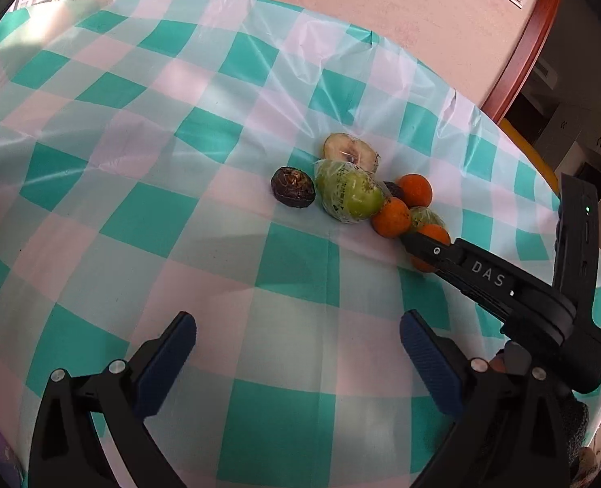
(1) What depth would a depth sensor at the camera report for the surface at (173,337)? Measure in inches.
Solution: 3.3 inches
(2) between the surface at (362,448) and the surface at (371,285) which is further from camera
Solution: the surface at (371,285)
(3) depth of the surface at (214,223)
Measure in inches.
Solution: 6.6 inches
